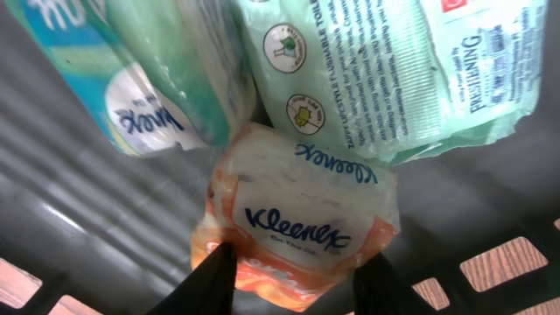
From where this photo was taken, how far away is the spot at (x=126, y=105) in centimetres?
7.8 centimetres
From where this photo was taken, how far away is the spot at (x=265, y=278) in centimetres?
9.2 centimetres
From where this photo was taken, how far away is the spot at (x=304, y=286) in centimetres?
8.7 centimetres
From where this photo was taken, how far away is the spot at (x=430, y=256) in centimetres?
12.7 centimetres
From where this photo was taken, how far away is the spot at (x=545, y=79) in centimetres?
9.8 centimetres
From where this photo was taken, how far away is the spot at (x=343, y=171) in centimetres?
7.7 centimetres
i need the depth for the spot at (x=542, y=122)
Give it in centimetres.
10.5 centimetres
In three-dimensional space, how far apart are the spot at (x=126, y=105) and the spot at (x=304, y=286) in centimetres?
7.4 centimetres
